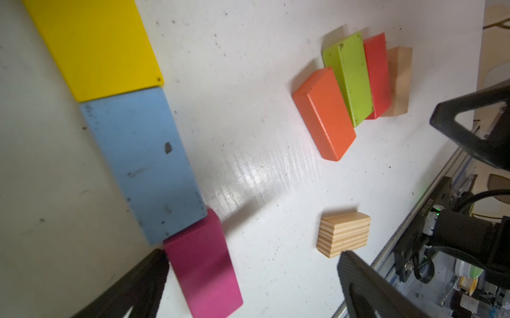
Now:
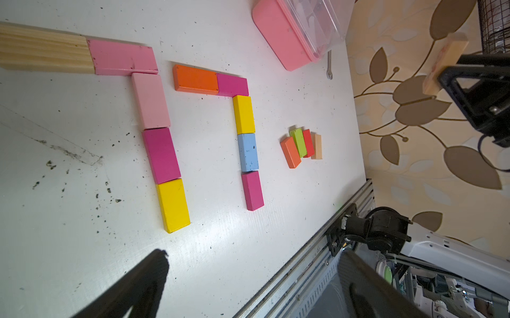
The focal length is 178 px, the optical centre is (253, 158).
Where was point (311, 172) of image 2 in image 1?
[377, 146]
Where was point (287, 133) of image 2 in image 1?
[317, 59]
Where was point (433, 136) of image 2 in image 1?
out of view
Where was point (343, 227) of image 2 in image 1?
[429, 232]
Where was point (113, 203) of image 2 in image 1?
out of view
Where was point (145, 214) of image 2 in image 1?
out of view
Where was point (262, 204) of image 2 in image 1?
[237, 301]
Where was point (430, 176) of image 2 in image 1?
out of view
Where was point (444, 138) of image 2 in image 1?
out of view
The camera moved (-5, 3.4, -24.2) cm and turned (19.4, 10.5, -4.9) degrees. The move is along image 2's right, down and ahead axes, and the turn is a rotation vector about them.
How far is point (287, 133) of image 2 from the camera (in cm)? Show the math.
Match in image 1: (317, 59)
Lens distortion: small, but non-square pixels can throw off triangulation
Estimated depth ≈ 39.5 cm
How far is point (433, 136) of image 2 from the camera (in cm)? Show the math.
Match in image 1: out of view, so can't triangulate
Estimated depth ≈ 57.4 cm
